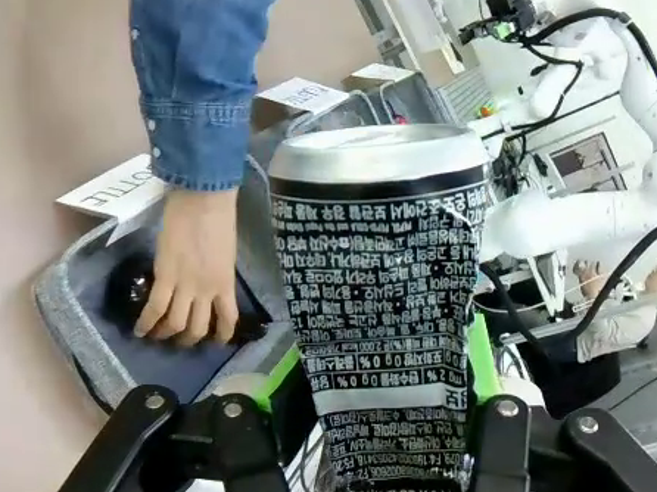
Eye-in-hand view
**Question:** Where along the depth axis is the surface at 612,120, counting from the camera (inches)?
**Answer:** 118.4 in.

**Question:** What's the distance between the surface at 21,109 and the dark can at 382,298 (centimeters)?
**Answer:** 53.6 cm.

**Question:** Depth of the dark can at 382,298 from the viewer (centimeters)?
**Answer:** 11.5 cm.

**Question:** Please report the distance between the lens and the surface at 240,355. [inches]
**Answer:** 23.7 in.

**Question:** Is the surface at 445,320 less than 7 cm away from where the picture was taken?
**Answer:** No.

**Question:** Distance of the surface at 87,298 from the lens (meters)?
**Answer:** 0.481 m.

